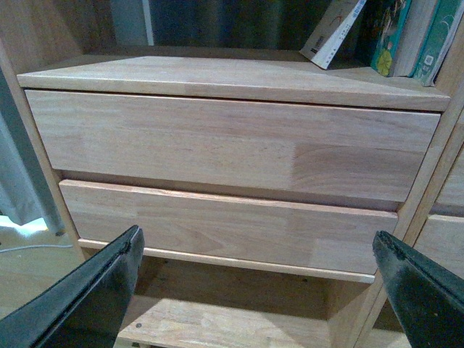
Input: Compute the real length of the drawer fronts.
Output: 0.557 meters
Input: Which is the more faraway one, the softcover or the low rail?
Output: the low rail
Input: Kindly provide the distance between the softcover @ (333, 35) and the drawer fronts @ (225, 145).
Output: 0.244 meters
